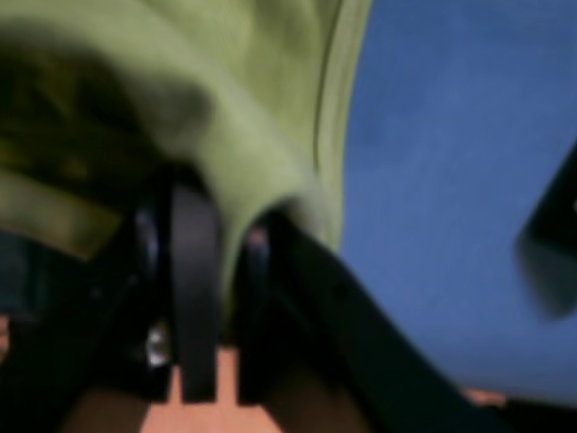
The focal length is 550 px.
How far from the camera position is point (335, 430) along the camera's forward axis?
73mm

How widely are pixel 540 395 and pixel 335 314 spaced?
14.1cm

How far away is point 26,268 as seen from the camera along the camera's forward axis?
0.579 feet

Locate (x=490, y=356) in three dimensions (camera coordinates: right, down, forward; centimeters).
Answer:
(6.4, 4.6, 18.6)

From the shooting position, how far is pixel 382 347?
0.07 meters

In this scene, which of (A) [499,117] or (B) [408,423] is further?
(A) [499,117]

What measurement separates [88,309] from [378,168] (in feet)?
0.41

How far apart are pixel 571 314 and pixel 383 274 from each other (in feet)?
0.20

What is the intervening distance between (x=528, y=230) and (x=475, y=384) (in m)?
0.05

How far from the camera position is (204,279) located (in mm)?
95

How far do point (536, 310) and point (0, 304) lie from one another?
7.02 inches

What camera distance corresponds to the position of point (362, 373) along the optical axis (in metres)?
0.07

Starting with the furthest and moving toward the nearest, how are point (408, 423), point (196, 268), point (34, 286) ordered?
point (34, 286) > point (196, 268) > point (408, 423)

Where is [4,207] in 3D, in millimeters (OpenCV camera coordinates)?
(-72, -2, 132)

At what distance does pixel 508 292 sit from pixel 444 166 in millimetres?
45

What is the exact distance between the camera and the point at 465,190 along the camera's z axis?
18.5 centimetres

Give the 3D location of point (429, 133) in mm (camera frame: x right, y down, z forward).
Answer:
(44, -26, 184)

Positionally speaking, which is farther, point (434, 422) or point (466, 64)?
point (466, 64)

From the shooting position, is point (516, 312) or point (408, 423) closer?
point (408, 423)

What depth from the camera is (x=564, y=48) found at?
185 millimetres

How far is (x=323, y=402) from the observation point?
0.08 meters

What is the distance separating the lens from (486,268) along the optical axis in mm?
185

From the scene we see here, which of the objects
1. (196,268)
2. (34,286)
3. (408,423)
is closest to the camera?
(408,423)
